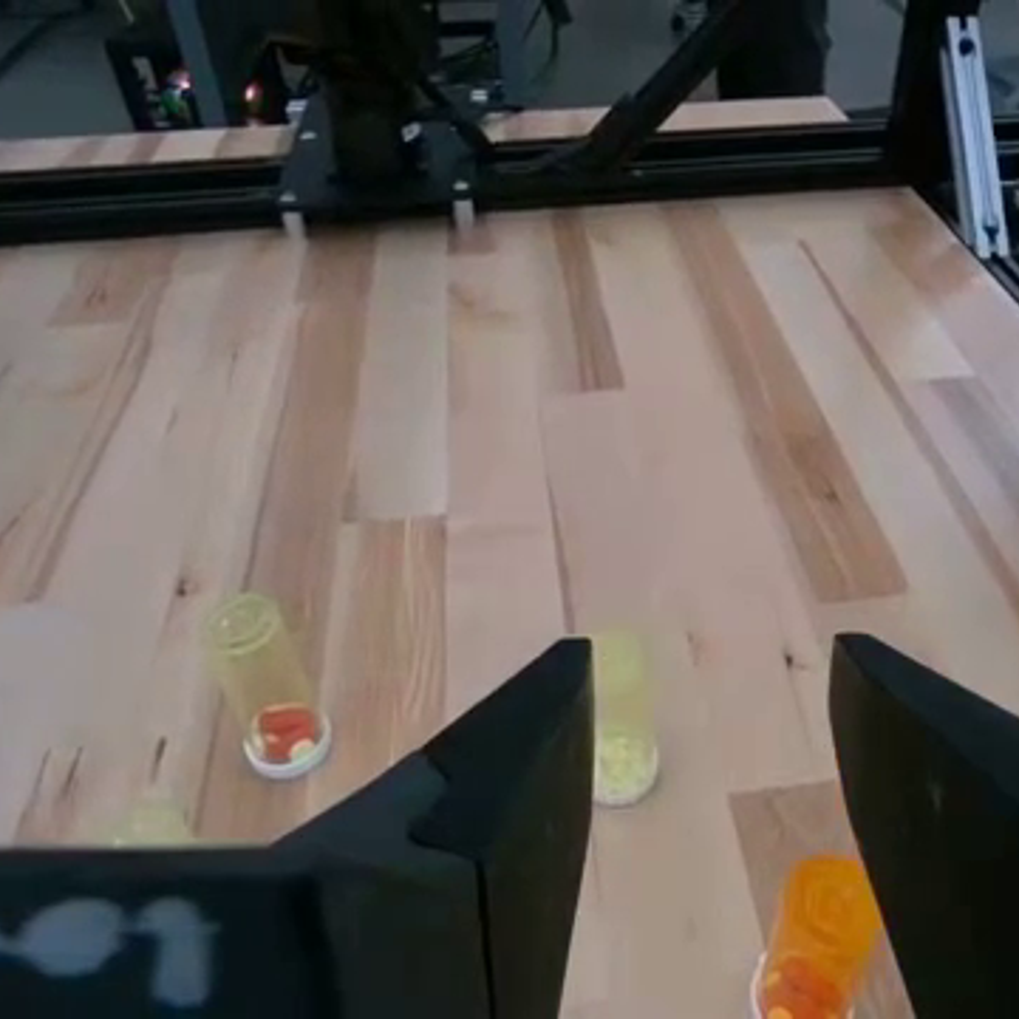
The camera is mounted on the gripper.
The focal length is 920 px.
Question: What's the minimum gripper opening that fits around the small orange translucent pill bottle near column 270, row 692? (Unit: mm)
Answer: Roughly 23 mm.

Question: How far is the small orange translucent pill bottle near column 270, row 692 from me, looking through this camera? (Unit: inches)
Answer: Roughly 10.8 in.

